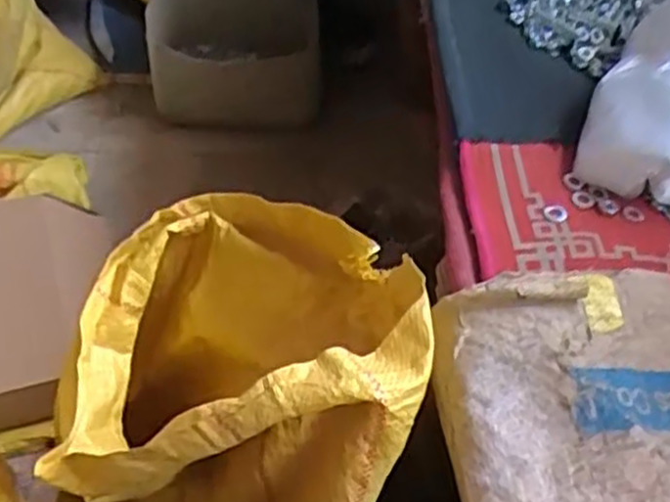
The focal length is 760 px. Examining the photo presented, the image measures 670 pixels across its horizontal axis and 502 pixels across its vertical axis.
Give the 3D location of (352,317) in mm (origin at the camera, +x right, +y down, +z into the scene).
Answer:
(13, 46, 533)

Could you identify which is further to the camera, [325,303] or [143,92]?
[143,92]

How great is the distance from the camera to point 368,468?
0.408 metres

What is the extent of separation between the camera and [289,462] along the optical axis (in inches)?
17.60

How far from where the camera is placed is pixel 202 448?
41.7 centimetres

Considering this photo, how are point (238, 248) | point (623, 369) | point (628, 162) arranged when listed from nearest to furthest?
point (623, 369) → point (628, 162) → point (238, 248)

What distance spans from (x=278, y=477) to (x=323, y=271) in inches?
5.46

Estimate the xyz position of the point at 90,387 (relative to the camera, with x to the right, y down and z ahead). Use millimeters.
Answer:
(-168, 95, 553)

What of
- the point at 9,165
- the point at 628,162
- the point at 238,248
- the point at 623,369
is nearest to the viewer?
the point at 623,369

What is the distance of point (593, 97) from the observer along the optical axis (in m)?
0.538

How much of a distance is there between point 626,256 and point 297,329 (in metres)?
0.237

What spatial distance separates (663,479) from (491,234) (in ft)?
0.596

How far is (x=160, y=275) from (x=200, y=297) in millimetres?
43

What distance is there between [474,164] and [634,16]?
0.240 m

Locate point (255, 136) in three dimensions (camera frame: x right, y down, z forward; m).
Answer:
(-0.120, -0.177, 1.222)

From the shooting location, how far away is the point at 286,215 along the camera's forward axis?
1.764 ft

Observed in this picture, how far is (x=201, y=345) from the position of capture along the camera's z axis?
591mm

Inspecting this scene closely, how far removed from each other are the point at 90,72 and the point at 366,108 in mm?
435

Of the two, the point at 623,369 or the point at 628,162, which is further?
the point at 628,162

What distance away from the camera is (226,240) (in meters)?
0.574

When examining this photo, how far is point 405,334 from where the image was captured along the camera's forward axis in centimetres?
40.9

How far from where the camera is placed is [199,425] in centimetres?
40.5
